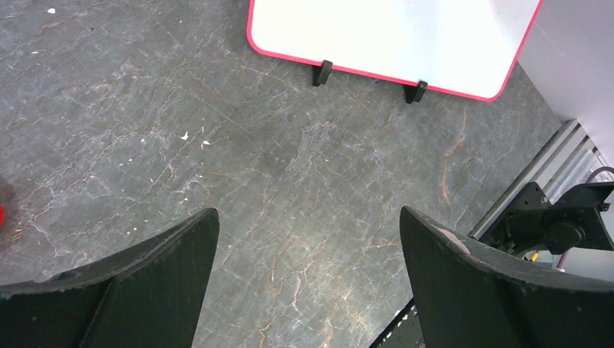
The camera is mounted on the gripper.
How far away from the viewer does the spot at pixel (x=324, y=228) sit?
~413 mm

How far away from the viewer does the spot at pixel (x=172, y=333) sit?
~98 mm

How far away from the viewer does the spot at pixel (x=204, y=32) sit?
~410 mm

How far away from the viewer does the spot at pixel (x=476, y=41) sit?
~466 mm

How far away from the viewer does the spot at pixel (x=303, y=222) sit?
~405 mm

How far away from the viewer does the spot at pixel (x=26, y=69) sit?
~337 mm

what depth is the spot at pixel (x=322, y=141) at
~437 mm

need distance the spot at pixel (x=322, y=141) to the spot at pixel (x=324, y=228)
~120 mm

